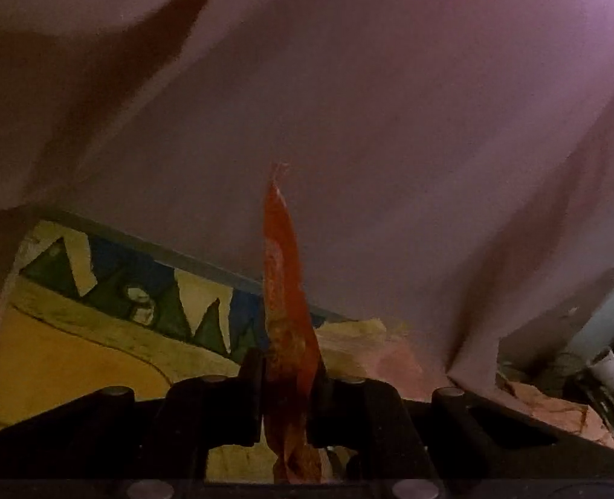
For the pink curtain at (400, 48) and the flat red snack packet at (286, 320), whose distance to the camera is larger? the pink curtain
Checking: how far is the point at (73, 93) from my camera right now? around 242 mm
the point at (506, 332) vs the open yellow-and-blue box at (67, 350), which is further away the point at (506, 332)
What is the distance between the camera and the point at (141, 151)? around 360 mm
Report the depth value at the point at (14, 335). around 229 mm
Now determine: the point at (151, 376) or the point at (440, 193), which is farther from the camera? the point at (440, 193)
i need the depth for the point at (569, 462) around 62 mm
